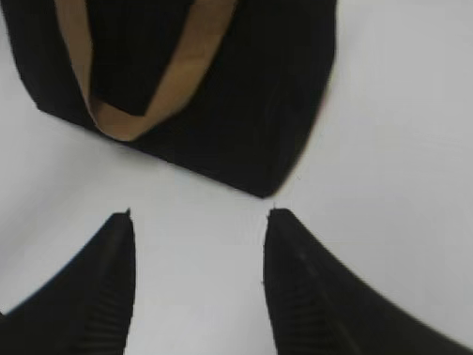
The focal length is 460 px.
(1) How far does the arm still need to advance before the fingertips are even with the bag seen at (x=189, y=53)?
Solution: 21.4 cm
(2) Which horizontal and vertical shift centers the end effector on the bag seen at (x=189, y=53)?
Solution: 0.5 cm to the left, 0.6 cm up
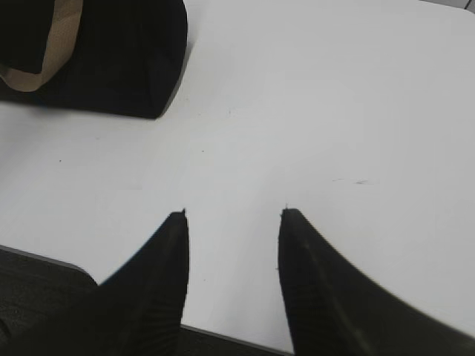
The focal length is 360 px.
(3) How far does the arm still need to advance before the fingertips are even with the bag seen at (x=106, y=55)?
Solution: 28.4 cm
(4) Which horizontal and vertical shift centers the end effector on the bag seen at (x=106, y=55)?
Solution: 12.4 cm to the left, 2.0 cm up
